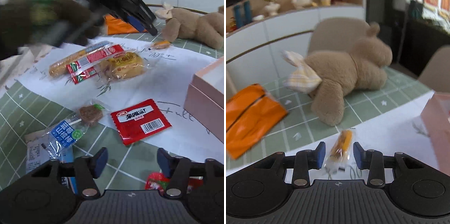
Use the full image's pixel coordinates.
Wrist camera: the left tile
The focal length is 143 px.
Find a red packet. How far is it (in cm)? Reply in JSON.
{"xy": [141, 120], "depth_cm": 19.9}
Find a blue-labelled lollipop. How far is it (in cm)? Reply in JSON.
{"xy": [72, 129], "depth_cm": 18.0}
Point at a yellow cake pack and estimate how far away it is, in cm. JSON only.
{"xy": [126, 66], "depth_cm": 24.6}
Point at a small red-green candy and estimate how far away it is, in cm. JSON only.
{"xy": [156, 180], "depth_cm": 14.6}
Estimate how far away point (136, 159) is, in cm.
17.2
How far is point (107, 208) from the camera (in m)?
0.046
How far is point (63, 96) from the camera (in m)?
0.255
